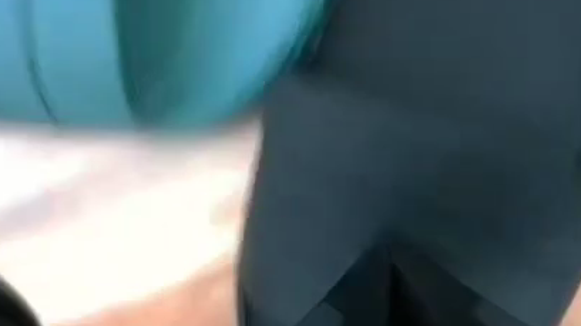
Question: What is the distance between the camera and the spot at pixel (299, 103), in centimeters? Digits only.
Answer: 15.3

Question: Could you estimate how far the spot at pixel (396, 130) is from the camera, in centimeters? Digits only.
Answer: 14.6

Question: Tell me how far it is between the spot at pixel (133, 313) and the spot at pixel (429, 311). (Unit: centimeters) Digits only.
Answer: 15.4

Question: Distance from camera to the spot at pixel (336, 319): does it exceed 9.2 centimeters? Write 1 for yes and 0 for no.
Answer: 0

